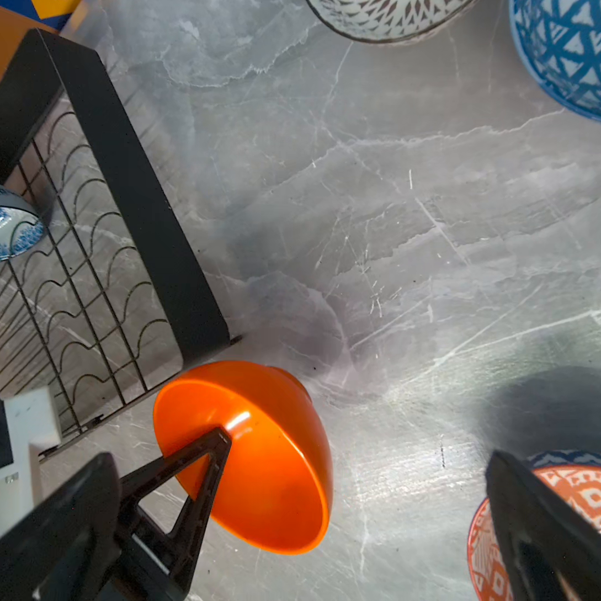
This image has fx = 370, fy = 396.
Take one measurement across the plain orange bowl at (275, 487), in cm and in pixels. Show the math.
Real span ~ 10.5 cm
Opposite edges: (193, 368), (323, 537)
Span in the image = sqrt((323 - 193)**2 + (537 - 368)**2) = 213 px
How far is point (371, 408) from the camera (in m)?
0.27
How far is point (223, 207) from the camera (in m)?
0.32
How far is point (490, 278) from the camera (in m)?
0.23
